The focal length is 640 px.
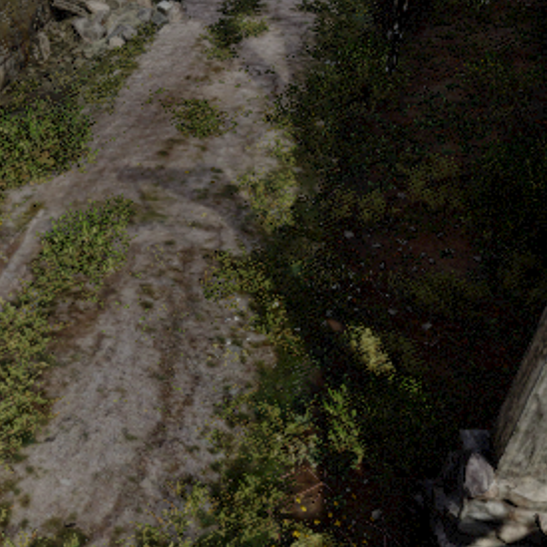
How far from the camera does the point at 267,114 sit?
10.4 metres

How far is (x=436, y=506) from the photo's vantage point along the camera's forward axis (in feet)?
16.5

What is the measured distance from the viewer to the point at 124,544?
5.01 meters

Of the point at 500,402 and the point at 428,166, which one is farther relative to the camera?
the point at 428,166

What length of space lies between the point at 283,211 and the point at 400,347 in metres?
2.59

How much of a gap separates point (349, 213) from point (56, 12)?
9.11 metres

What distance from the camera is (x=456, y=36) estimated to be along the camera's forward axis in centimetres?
1306

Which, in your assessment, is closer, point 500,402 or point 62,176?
point 500,402

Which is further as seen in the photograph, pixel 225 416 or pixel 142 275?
pixel 142 275

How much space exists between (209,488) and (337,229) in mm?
4205

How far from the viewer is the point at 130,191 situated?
9.06 metres

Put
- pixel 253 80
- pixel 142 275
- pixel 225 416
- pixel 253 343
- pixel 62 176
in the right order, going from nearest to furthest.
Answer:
pixel 225 416, pixel 253 343, pixel 142 275, pixel 62 176, pixel 253 80

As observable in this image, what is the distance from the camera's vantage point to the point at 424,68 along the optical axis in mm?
12188

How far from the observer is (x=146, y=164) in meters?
9.62

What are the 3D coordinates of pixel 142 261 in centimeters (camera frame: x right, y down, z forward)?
(-169, -14, 790)

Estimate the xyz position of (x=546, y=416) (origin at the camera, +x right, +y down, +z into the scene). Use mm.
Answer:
(1609, 890, 4134)

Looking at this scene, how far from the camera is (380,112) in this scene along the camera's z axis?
10.9 metres

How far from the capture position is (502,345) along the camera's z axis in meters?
7.19

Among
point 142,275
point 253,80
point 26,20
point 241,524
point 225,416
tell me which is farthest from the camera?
point 26,20

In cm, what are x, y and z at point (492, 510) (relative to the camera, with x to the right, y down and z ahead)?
(147, 166, 460)

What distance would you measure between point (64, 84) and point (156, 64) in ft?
5.84

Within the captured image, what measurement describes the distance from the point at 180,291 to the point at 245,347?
3.80ft

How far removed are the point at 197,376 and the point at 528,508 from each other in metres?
3.18
